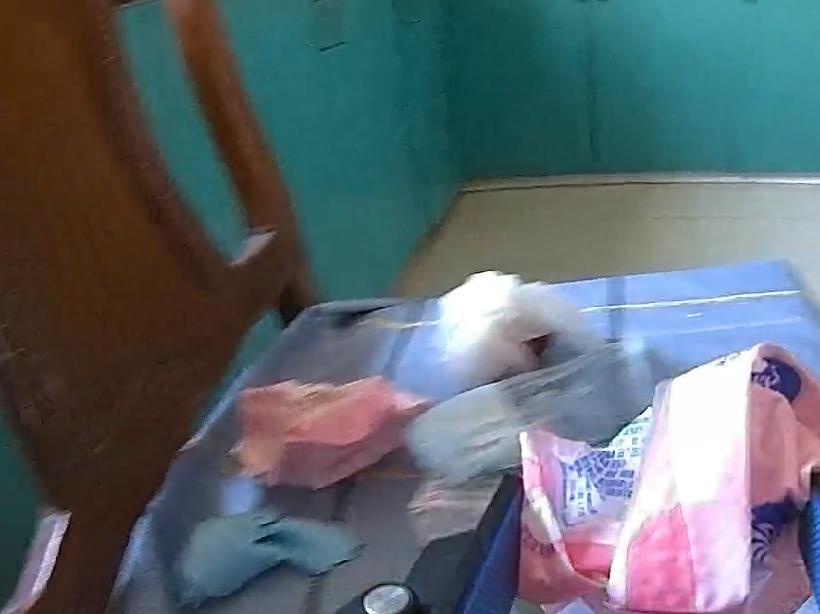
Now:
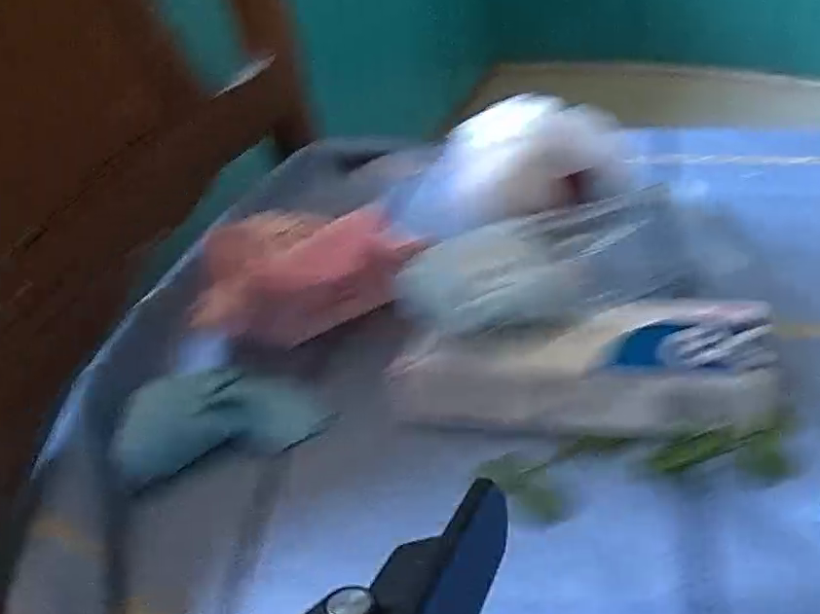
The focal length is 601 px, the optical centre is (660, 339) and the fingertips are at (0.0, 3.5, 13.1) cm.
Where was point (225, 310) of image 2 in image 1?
[263, 462]
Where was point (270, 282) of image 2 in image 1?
[298, 437]
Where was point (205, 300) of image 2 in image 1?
[240, 450]
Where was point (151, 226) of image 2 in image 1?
[191, 390]
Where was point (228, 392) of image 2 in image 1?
[273, 528]
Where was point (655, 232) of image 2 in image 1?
[613, 383]
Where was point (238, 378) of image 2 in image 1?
[279, 517]
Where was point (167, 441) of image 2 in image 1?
[225, 566]
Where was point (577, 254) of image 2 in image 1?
[550, 409]
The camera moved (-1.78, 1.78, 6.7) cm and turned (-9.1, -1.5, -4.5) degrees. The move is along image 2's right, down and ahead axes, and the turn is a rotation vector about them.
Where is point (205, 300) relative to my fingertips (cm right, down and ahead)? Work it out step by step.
In image 1: (240, 450)
Lens distortion: too large to triangulate
Depth ≈ 22.8 cm
Right of the camera ≈ -22.0 cm
Down from the camera ≈ -1.9 cm
From the fingertips = (right, down, depth) - fingertips = (-22.0, -1.9, 22.8) - (0.0, 3.5, 13.1) = (-22.0, -5.4, 9.7) cm
Between the fingers? no
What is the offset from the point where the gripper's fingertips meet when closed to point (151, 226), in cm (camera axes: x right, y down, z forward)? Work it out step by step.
In image 1: (191, 390)
Lens distortion: too large to triangulate
Depth ≈ 20.0 cm
Right of the camera ≈ -23.7 cm
Down from the camera ≈ -5.3 cm
From the fingertips = (right, down, depth) - fingertips = (-23.7, -5.3, 20.0) - (0.0, 3.5, 13.1) = (-23.7, -8.8, 6.9) cm
Between the fingers? no
